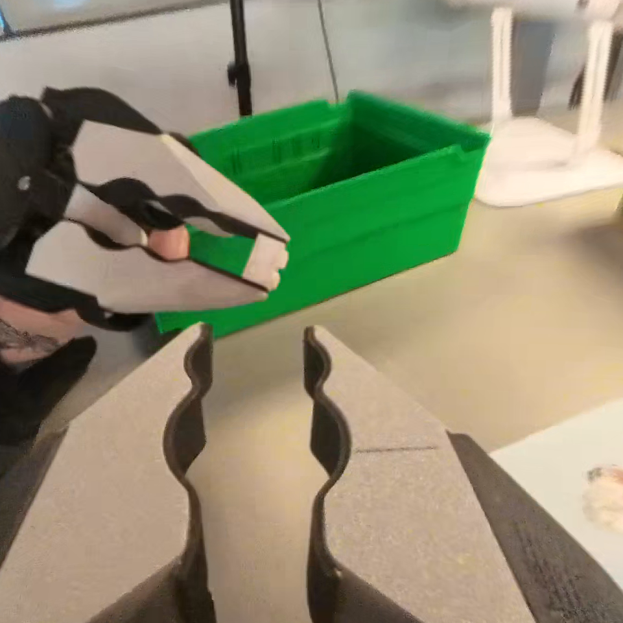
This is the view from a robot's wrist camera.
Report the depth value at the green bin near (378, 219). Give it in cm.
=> 43 cm, roughly.
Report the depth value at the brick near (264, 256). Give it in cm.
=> 18 cm, roughly.
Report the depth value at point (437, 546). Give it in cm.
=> 7 cm, roughly.
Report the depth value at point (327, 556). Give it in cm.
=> 7 cm, roughly.
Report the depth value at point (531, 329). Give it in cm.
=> 41 cm, roughly.
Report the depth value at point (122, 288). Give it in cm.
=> 19 cm, roughly.
